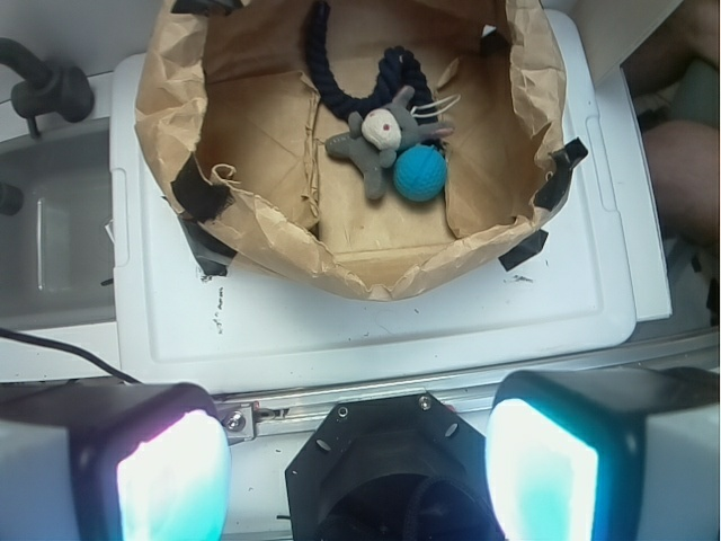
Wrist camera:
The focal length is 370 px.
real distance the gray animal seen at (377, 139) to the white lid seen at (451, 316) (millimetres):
143
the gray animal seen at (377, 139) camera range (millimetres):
257
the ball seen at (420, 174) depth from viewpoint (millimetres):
264
